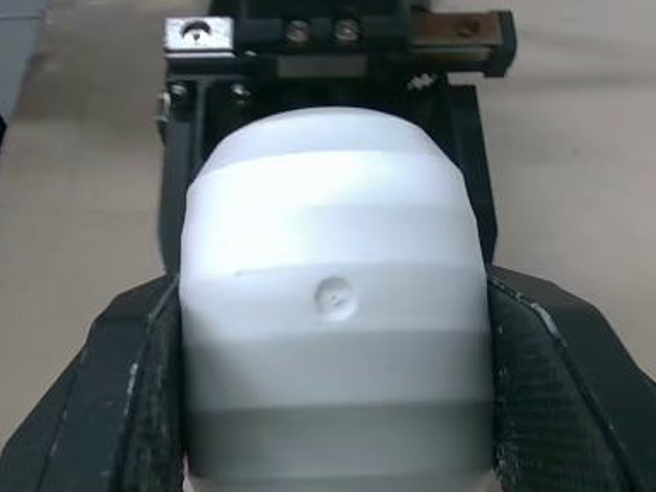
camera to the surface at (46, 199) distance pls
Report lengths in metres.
0.228 metres
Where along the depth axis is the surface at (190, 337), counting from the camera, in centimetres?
8.7 centimetres
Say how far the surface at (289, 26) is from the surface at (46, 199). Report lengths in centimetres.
13.6 centimetres
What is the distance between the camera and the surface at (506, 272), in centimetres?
9.7 centimetres
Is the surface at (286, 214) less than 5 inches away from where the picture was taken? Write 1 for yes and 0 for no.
1
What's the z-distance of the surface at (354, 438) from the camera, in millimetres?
81 millimetres
